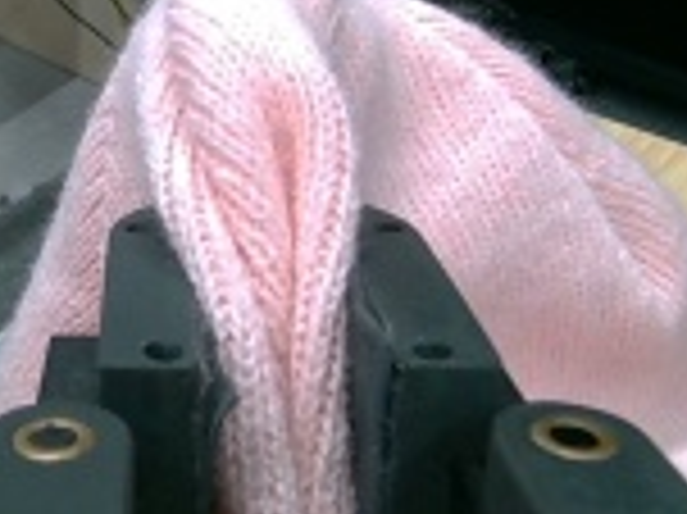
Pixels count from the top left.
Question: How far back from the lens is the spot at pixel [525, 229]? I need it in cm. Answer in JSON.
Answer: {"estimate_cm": 14.0}

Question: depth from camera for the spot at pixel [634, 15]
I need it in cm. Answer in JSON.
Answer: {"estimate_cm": 145.2}

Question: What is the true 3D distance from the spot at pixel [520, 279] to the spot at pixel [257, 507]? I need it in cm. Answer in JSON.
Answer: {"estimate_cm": 6.5}

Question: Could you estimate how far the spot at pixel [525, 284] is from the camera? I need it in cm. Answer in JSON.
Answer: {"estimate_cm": 14.1}

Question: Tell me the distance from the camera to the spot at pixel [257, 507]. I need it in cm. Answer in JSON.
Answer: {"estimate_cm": 8.7}

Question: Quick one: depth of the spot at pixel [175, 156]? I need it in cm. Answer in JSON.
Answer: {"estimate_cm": 9.7}

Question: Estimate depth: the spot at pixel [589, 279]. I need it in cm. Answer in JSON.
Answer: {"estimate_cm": 14.6}

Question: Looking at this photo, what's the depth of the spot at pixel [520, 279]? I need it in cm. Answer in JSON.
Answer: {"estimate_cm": 14.1}

